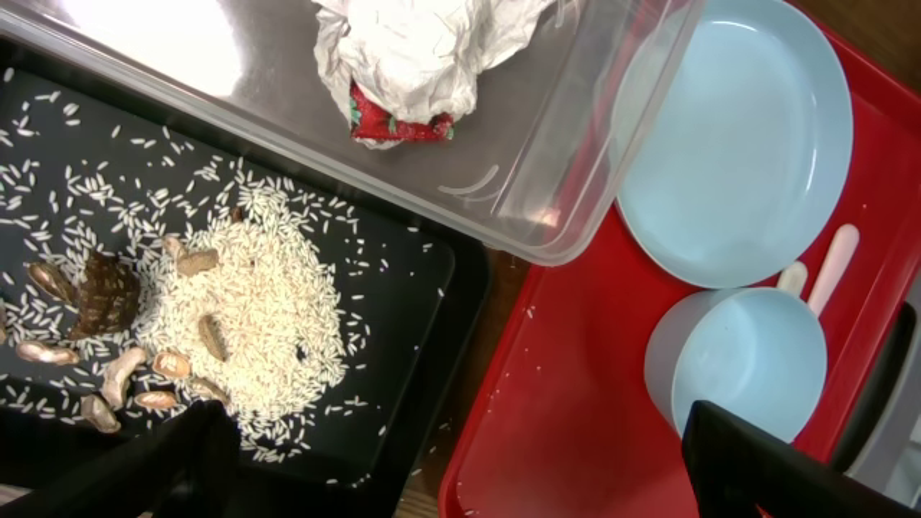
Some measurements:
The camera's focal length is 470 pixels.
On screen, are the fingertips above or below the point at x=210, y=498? Above
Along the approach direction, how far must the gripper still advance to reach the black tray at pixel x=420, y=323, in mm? 170 mm
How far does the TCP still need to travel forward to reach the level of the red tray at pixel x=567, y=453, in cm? 16.0 cm
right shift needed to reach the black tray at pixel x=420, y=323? No
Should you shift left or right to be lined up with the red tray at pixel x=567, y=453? Right
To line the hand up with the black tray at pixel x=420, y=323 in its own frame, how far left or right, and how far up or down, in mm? Left by 24 mm, down by 88 mm
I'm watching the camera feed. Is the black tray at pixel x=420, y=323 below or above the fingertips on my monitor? Above
